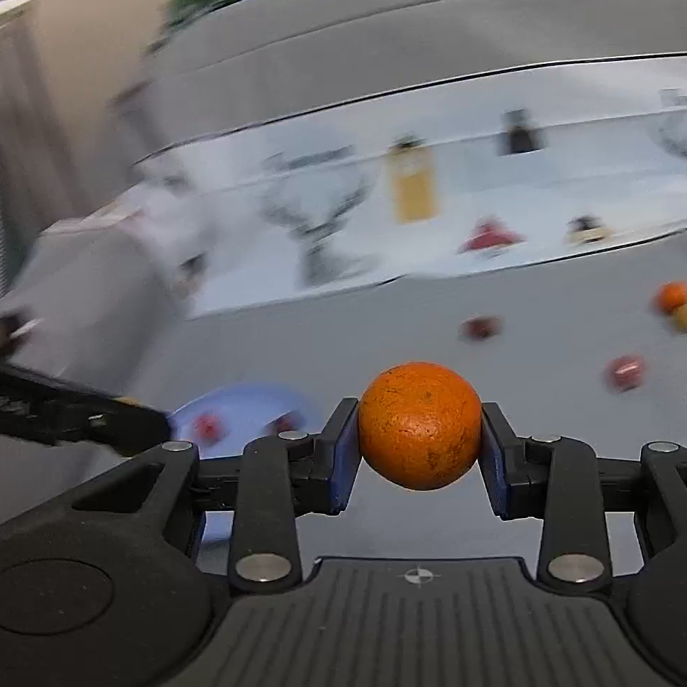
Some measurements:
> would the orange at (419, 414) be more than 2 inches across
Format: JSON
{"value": false}
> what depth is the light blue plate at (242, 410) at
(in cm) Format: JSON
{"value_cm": 52.1}
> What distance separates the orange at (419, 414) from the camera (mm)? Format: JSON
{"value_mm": 123}
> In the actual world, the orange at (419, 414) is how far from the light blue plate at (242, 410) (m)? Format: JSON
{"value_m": 0.449}
